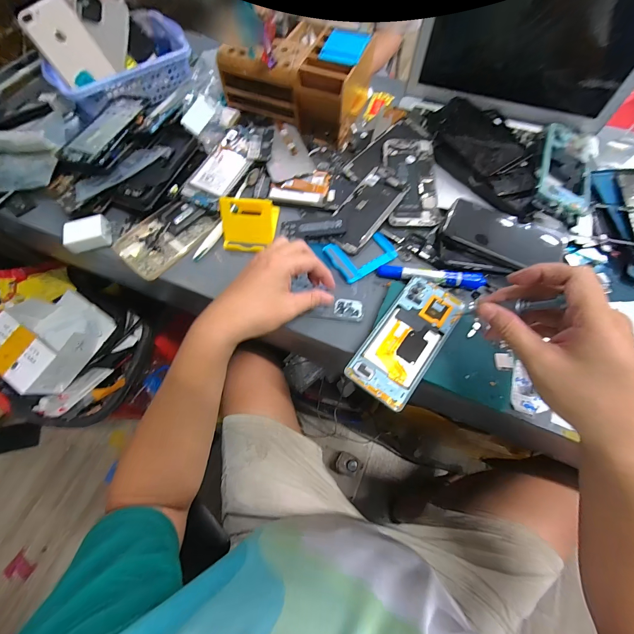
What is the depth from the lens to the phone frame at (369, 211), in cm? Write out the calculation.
Edge pixels: (394, 178), (337, 245)
Actual span parallel to the image plane ~ 12.7 cm
Span in pixels = sqrt((394 - 337)**2 + (245 - 178)**2) = 88 px
Focal length ~ 300 px
Depth = focal length * actual span / span in pixels = 300 * 12.7 / 88 = 43.3 cm
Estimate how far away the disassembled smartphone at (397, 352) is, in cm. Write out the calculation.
Edge pixels: (441, 288), (369, 395)
Actual span parallel to the image plane ~ 15.2 cm
Span in pixels = sqrt((441 - 369)**2 + (395 - 288)**2) = 129 px
Depth = focal length * actual span / span in pixels = 300 * 15.2 / 129 = 35.3 cm
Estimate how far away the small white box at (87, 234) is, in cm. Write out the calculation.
Edge pixels: (62, 241), (111, 229)
Actual span parallel to the image plane ~ 7.2 cm
Span in pixels = sqrt((111 - 62)**2 + (241 - 229)**2) = 50 px
Depth = focal length * actual span / span in pixels = 300 * 7.2 / 50 = 43.2 cm
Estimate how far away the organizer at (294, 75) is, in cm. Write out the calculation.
Edge pixels: (218, 52), (366, 96)
Actual span parallel to the image plane ~ 24.9 cm
Span in pixels = sqrt((366 - 218)**2 + (96 - 52)**2) = 154 px
Depth = focal length * actual span / span in pixels = 300 * 24.9 / 154 = 48.5 cm
